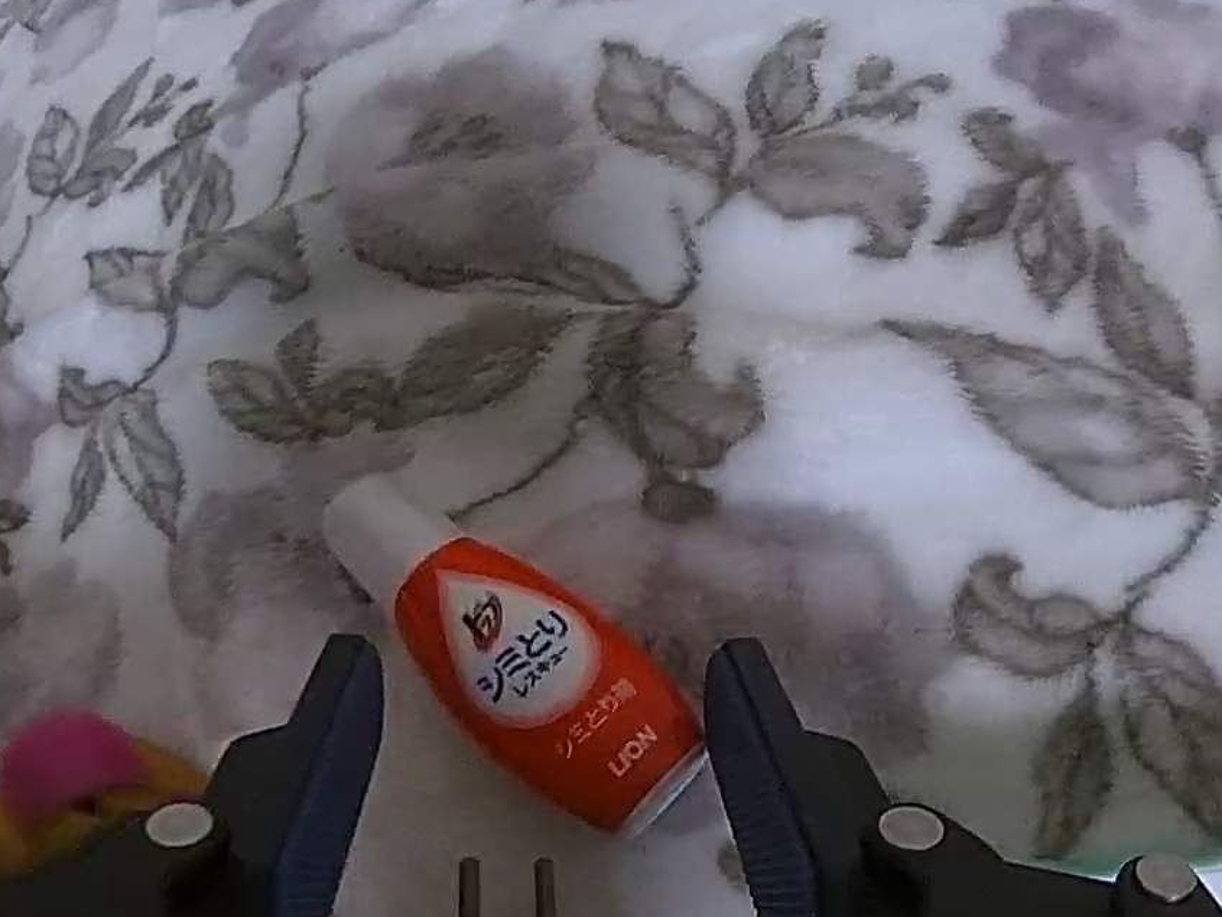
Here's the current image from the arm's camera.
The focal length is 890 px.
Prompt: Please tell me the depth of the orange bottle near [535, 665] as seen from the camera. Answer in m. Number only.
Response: 0.129

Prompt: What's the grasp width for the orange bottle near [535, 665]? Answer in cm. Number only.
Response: 2.7

